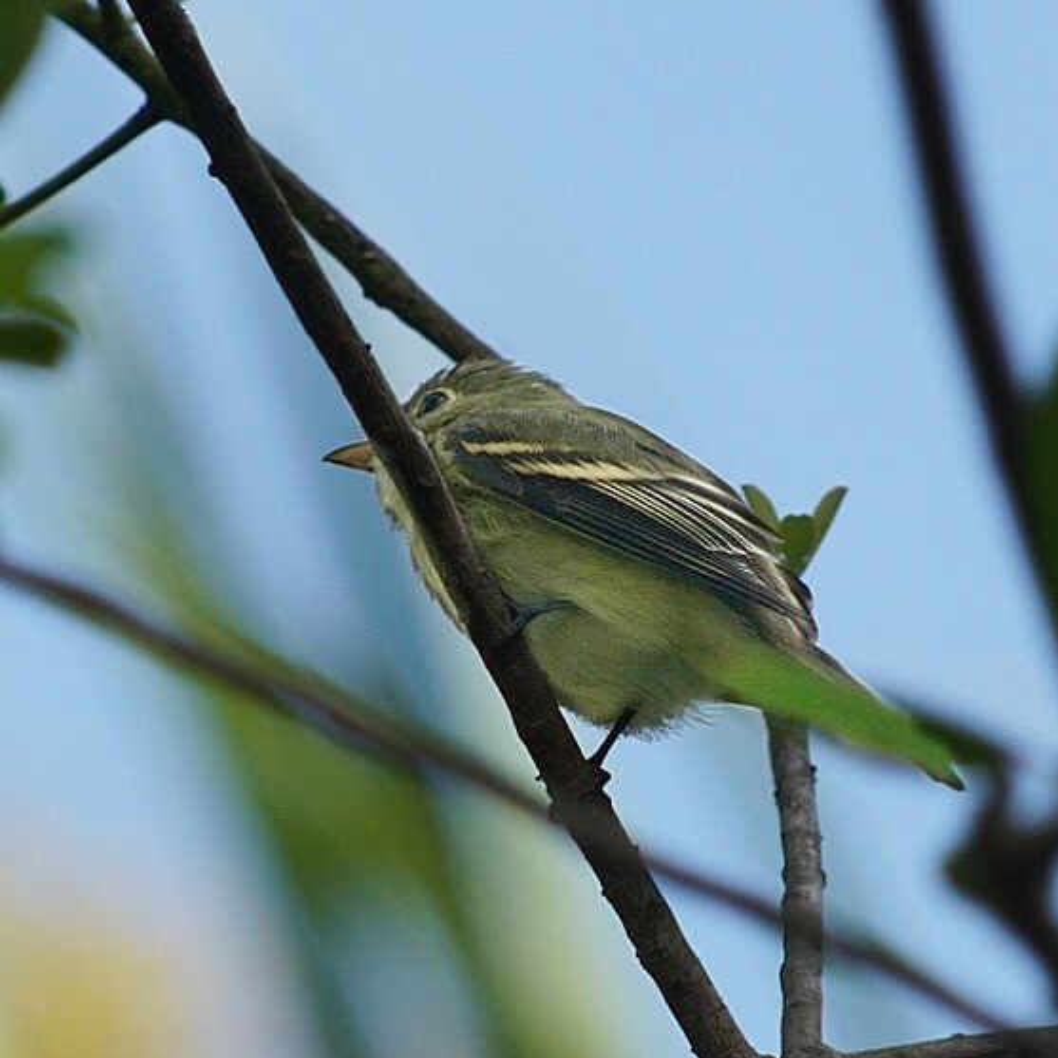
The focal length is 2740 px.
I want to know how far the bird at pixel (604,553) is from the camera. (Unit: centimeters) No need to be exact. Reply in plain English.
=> By my estimate, the bird at pixel (604,553) is 48 cm from the camera.
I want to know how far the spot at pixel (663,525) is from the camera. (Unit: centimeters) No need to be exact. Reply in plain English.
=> By my estimate, the spot at pixel (663,525) is 48 cm from the camera.
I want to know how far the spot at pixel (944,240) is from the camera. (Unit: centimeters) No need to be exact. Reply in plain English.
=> By my estimate, the spot at pixel (944,240) is 18 cm from the camera.
